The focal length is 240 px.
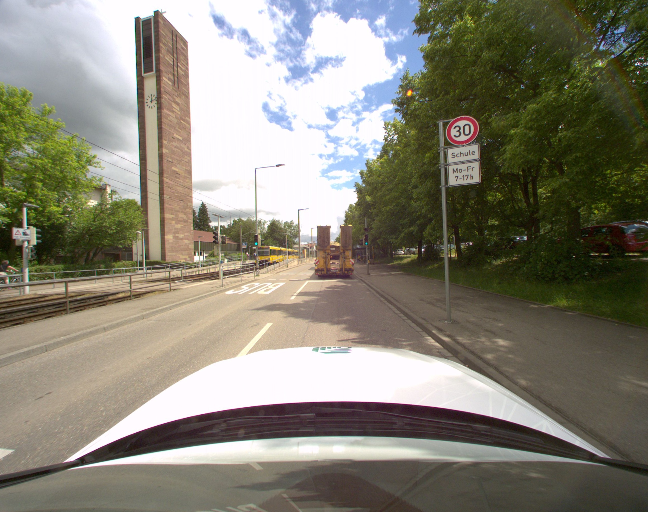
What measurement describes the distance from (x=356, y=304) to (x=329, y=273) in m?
8.16

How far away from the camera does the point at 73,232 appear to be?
2025cm

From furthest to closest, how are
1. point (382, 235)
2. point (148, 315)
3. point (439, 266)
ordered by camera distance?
point (382, 235), point (439, 266), point (148, 315)

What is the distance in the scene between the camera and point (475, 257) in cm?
1501

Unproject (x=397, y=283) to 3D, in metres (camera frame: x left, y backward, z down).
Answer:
(-3.31, -11.69, 1.36)

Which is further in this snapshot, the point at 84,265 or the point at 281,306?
the point at 84,265

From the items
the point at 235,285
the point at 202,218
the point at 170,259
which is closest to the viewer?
the point at 235,285

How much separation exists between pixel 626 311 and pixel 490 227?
8.98 meters

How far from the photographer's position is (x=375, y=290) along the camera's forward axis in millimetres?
10196

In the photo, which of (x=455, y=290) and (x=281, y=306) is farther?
(x=455, y=290)

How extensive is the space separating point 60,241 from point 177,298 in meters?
21.0

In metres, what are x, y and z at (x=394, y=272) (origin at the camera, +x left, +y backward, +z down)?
(-4.87, -18.01, 1.30)

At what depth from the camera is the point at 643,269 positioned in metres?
7.36

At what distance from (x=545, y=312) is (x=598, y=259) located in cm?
772

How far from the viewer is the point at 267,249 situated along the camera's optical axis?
4399 centimetres

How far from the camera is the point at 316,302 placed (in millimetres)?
7996

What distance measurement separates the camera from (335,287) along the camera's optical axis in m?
11.5

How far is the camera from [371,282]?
1253 centimetres

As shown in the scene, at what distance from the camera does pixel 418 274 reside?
595 inches

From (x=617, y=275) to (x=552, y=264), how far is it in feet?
5.33

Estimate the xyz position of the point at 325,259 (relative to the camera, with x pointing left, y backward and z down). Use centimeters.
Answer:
(20, -1541, 32)

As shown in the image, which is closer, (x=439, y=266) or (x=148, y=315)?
(x=148, y=315)

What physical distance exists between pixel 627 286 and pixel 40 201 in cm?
2868
